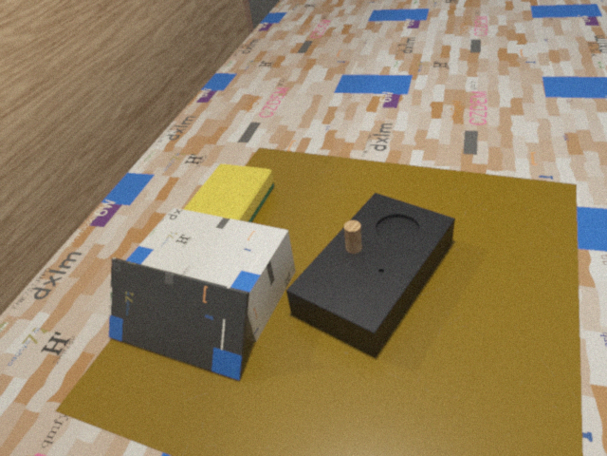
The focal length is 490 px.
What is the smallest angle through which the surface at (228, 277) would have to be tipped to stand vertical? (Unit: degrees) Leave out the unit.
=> 90
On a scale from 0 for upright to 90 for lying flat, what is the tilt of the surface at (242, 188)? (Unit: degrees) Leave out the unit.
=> 90
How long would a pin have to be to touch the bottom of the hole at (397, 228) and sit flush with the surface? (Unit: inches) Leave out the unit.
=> 0.2
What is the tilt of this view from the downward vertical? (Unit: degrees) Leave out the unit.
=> 49
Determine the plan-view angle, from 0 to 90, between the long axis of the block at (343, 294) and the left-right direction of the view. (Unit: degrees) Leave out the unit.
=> 54
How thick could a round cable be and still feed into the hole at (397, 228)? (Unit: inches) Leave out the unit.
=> 1.6
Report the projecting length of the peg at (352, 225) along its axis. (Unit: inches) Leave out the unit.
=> 1.0
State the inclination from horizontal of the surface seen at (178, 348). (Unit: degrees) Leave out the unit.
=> 57
